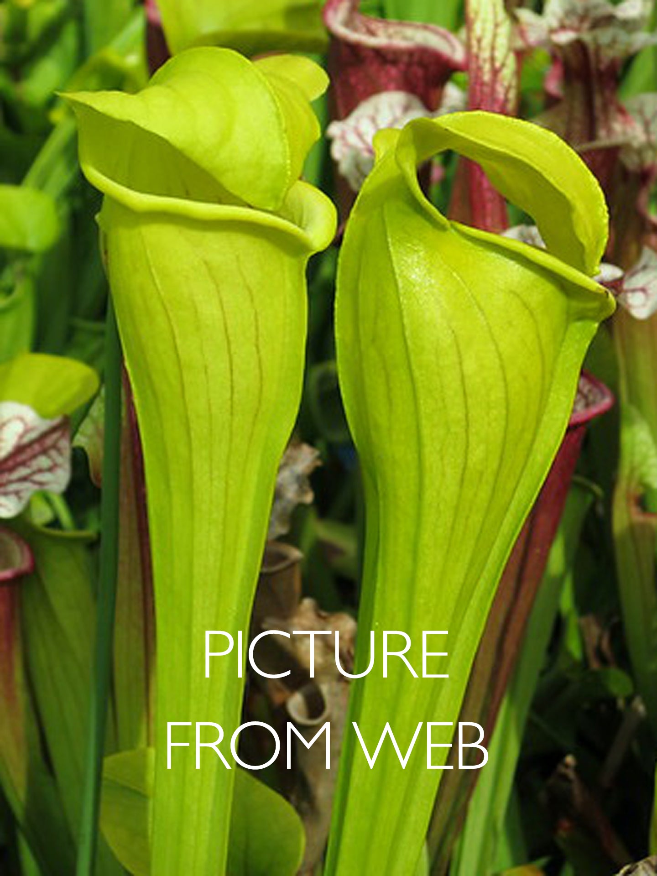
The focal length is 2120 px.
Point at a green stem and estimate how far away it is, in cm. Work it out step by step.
Location: (102, 592)
Edge pixels: (89, 873), (111, 303)
Size in pixels = sqrt((111 - 89)^2 + (873 - 303)^2) = 570 px
True size: about 21.0 cm
Distance from the camera = focal length * true size / size in pixels = 2120 * 21.0 / 570 = 78.1 cm
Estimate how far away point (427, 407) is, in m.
0.693
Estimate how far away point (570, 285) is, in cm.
68.6
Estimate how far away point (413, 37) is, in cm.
100.8
